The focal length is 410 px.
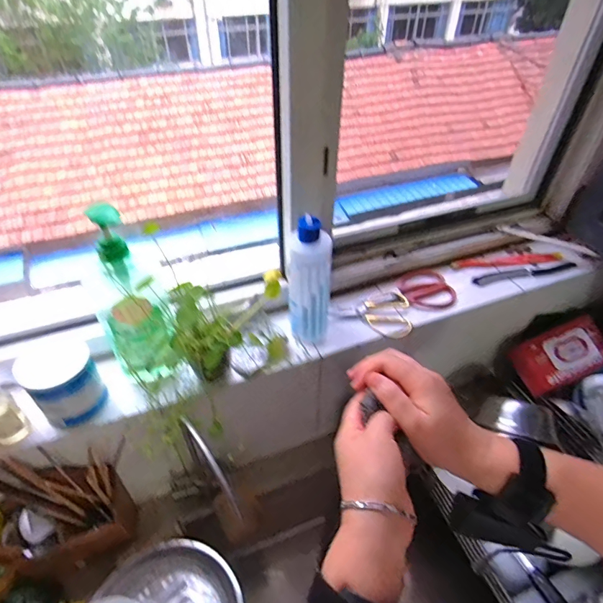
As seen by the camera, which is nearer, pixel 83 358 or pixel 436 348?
pixel 83 358

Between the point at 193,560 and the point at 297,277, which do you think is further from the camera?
the point at 193,560

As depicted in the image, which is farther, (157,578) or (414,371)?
(157,578)

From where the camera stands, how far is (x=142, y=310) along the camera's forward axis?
1.767 ft

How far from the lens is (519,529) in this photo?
0.349 meters

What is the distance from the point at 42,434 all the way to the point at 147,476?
0.767ft

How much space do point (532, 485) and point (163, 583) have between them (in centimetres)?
57.9

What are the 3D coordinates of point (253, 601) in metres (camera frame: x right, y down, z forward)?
(-0.102, 0.639, 0.876)

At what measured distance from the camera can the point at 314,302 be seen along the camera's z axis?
0.625 metres

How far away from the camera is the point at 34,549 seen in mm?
556

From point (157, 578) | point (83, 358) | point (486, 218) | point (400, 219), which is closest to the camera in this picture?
point (83, 358)

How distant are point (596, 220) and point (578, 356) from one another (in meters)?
0.268

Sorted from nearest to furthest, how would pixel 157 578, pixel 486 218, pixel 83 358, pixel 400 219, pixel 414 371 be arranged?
pixel 414 371 < pixel 83 358 < pixel 157 578 < pixel 486 218 < pixel 400 219

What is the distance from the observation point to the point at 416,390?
361mm

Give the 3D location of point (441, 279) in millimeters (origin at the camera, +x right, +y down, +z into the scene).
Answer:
(269, -42, 790)

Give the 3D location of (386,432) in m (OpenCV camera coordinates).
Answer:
(0.069, 0.106, 0.334)

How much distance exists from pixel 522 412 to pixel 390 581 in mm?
569

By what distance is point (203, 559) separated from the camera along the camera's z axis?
646mm

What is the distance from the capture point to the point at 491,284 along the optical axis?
0.796 metres

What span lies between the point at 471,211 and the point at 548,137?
0.232 meters

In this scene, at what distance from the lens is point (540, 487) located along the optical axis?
325mm

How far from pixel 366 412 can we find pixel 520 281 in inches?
23.47

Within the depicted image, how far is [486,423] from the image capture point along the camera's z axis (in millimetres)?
744
